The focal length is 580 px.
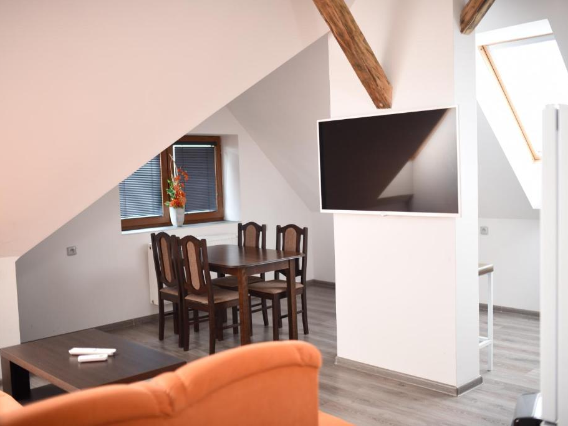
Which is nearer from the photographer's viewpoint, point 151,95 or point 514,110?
point 151,95

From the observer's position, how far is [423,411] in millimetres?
3580

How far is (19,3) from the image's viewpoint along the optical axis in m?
3.08

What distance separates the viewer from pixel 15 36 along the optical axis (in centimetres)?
318

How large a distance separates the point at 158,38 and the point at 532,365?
11.7ft

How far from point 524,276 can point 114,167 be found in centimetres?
406

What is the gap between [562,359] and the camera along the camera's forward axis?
2102 mm

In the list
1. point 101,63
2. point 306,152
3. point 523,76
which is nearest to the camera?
point 101,63

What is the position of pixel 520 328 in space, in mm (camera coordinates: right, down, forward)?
(2205, 1076, 5353)

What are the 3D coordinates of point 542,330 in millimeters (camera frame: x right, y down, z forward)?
(959, 435, 2129)

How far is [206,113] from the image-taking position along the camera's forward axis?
453 cm

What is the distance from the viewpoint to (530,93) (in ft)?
17.0

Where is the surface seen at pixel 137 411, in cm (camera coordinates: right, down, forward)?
(-44, 59, 174)

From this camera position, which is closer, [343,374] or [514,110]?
[343,374]

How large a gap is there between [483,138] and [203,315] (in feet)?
11.0

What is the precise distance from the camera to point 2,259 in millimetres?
4473

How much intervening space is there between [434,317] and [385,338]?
470mm

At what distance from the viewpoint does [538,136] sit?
5.50 metres

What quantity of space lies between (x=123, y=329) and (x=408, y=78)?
3.83m

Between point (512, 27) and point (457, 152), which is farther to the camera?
point (512, 27)

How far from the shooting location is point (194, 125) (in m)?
4.55

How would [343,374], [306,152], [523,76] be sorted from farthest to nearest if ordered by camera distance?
[306,152] > [523,76] > [343,374]

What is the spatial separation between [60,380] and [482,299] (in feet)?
14.9
